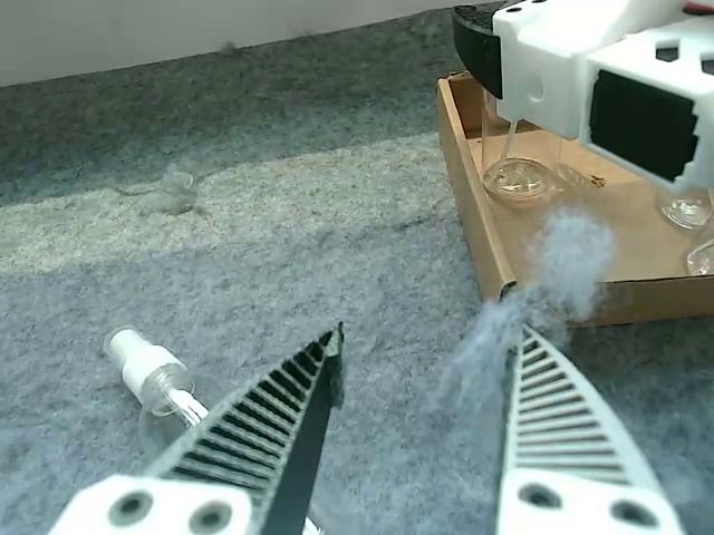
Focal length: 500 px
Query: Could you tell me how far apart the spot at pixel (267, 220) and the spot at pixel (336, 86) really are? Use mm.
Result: 134 millimeters.
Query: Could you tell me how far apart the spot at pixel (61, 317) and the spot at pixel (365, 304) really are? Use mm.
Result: 160 millimeters.
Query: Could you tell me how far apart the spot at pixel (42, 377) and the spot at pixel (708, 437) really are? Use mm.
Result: 298 millimeters.
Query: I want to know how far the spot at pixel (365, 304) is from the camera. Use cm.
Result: 25.4 centimeters.
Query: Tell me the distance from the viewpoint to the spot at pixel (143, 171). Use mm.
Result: 331 millimeters.
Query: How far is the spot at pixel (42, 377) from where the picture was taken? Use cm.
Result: 24.6 centimeters.
